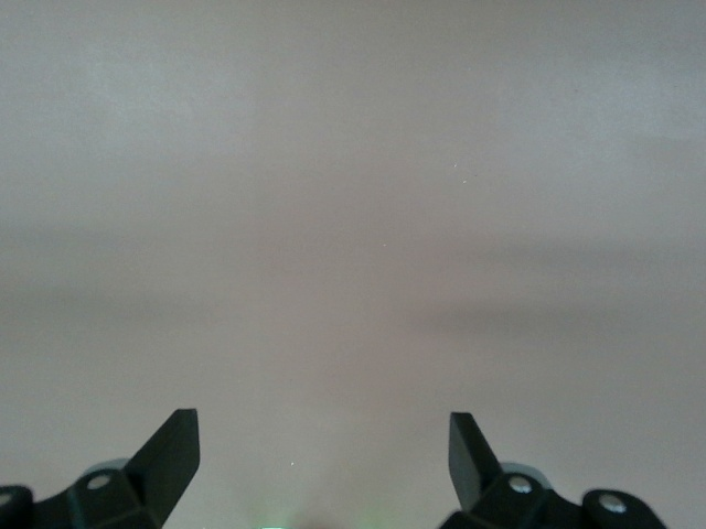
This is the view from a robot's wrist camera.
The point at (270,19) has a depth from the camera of 49 cm.
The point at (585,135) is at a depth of 52 cm.
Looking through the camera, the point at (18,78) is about 51 cm away.
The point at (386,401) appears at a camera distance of 61 cm.
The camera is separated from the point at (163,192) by 54 cm.
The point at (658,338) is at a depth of 58 cm.
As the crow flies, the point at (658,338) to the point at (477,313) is 25 cm.
